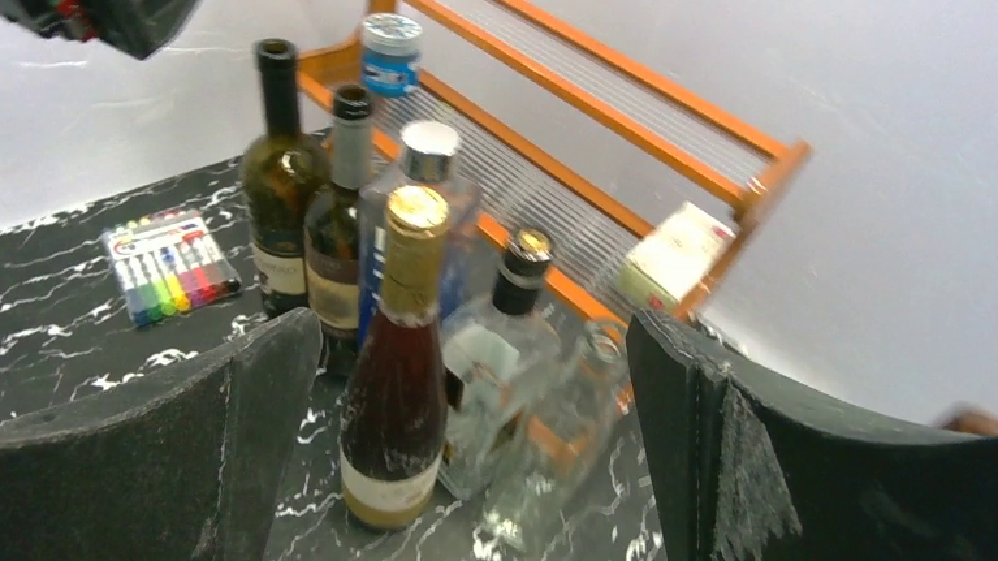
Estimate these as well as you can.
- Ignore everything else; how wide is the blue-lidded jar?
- 2.4 inches
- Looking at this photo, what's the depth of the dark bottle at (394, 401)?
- 13.2 inches
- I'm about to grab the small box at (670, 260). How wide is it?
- 2.2 inches
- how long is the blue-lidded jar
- 3.4 inches
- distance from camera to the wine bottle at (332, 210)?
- 16.4 inches
